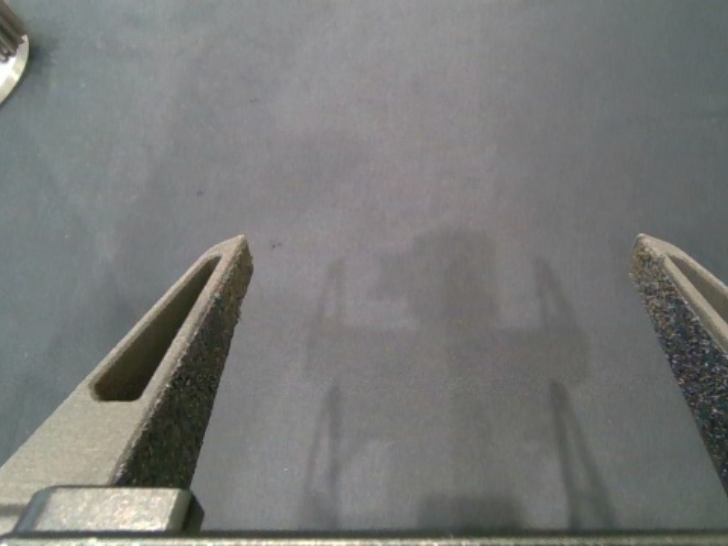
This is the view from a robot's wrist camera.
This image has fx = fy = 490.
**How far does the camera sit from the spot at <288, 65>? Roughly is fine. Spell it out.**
thirty-one centimetres

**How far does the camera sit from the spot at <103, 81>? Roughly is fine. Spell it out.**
thirty-three centimetres

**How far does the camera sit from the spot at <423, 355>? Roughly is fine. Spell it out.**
twenty-three centimetres

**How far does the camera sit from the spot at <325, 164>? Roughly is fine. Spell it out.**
twenty-eight centimetres

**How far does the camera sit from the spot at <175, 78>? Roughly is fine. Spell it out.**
thirty-two centimetres

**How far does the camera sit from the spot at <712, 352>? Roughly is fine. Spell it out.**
nine centimetres

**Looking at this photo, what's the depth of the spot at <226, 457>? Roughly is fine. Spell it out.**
twenty-two centimetres

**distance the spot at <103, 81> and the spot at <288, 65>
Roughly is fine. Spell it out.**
twelve centimetres

